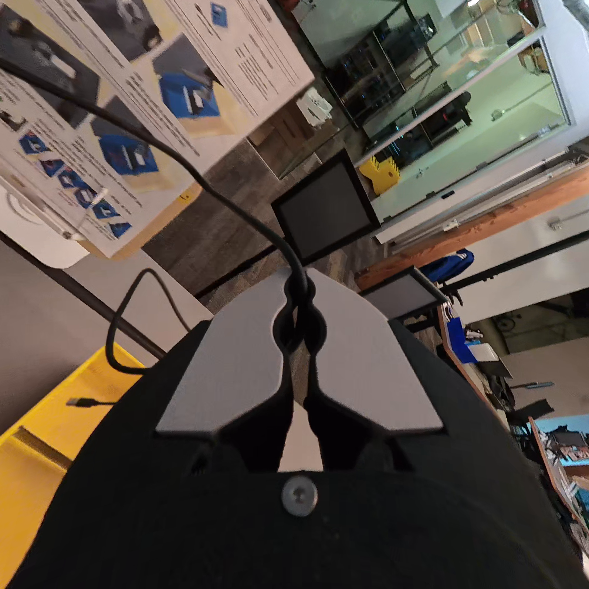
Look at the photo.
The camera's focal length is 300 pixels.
The actual distance between the surface at (450, 327) and the surface at (195, 209) is close to 2.00 metres.
The actual distance between the surface at (222, 213) and the surface at (100, 142) is close to 1.69 metres.
The actual distance between the surface at (582, 448) and the surface at (509, 207) is close to 3.56 metres.
In this image, the depth of the surface at (195, 209) is roughly 1.88 metres.
The camera is separated from the surface at (450, 327) by 2.23 metres.
